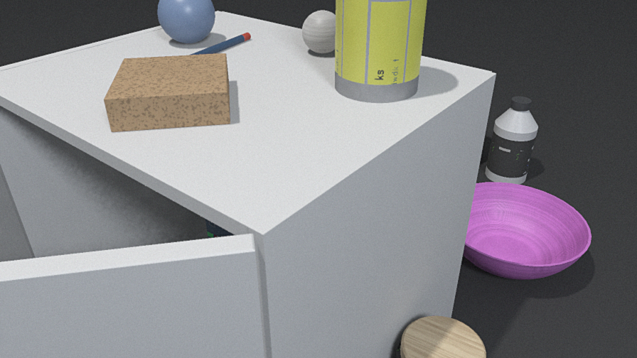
**Question:** Is the box at (169, 93) more than 200 millimeters from where the picture was taken?
A: Yes
B: No
**Answer:** A

**Question:** From this vantage point, how far off is the bowl at (523, 231)?
A: 3293 millimeters
B: 1563 millimeters
C: 742 millimeters
**Answer:** C

**Question:** Can you estimate how far the bottle at (512, 143) is from the ball at (320, 31)?
A: 165 millimeters
B: 473 millimeters
C: 333 millimeters
D: 235 millimeters
**Answer:** B

